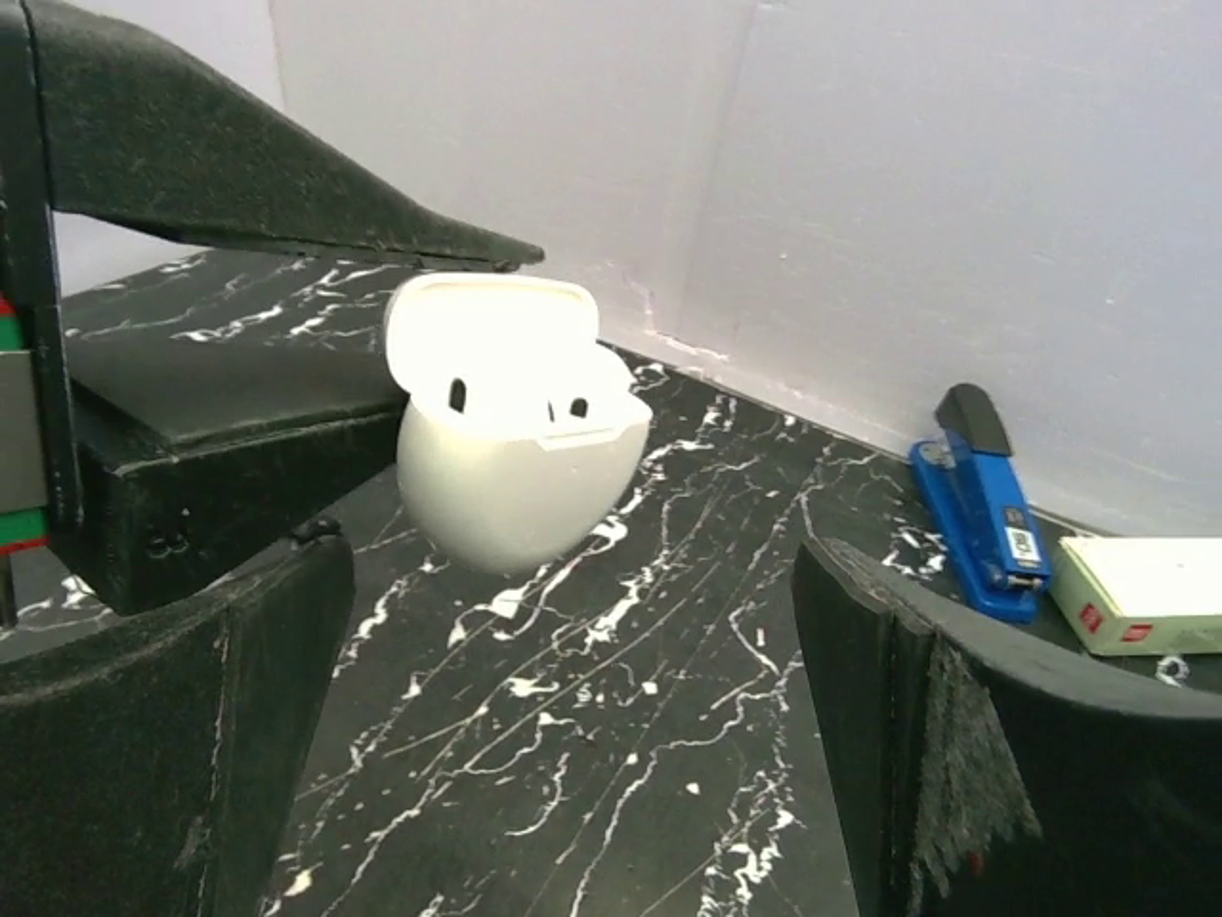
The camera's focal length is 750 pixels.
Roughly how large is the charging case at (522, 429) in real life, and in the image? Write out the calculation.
True size ~ 5.0 cm
Edges: (507, 276), (536, 567)
Size in the image = sqrt((536 - 507)**2 + (567 - 276)**2) = 292 px
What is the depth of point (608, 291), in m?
0.593
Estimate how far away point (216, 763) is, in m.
0.095
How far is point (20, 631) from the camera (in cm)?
31.8
